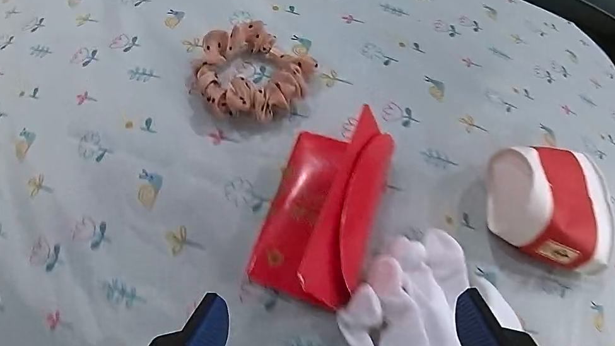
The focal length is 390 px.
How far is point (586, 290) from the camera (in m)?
0.219
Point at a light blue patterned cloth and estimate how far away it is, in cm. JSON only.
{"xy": [38, 198], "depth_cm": 17.2}
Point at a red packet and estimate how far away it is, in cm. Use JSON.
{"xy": [311, 244], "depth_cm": 16.3}
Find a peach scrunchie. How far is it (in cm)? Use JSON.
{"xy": [238, 98], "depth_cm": 20.5}
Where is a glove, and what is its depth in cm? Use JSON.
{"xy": [406, 300], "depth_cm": 17.1}
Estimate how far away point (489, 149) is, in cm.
24.8
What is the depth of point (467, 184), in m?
0.233
